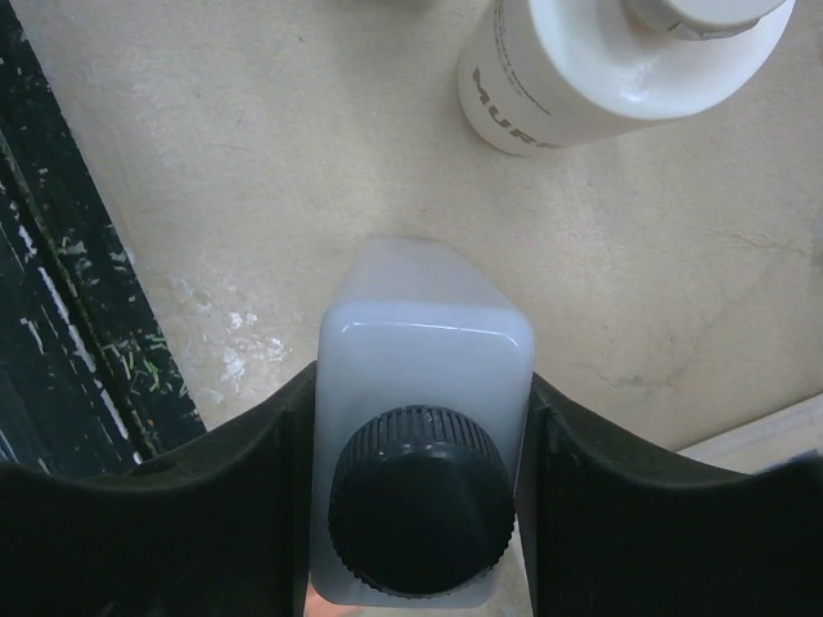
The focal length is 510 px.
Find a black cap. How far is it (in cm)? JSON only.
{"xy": [421, 508], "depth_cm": 9.1}
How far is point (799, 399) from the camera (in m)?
0.292
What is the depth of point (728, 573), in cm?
4.6
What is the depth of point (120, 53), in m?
0.231
